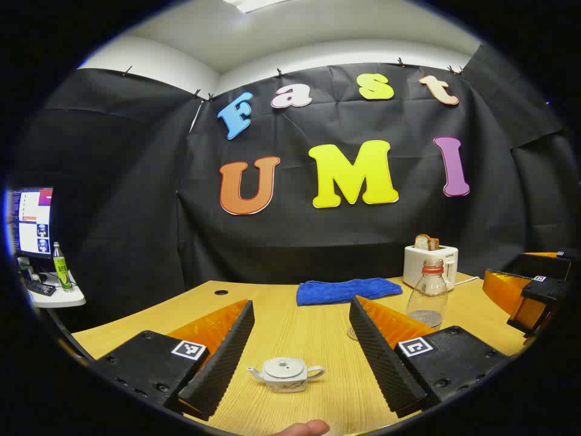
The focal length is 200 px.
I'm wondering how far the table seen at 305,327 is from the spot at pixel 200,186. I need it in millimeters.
About 800 mm
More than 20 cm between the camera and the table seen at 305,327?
Yes
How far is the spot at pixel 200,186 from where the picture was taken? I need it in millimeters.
About 836 mm
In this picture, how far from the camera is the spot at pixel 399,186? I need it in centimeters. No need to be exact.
About 62 cm
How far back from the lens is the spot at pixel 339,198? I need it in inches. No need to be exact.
About 27 in
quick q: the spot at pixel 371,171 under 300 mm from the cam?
No
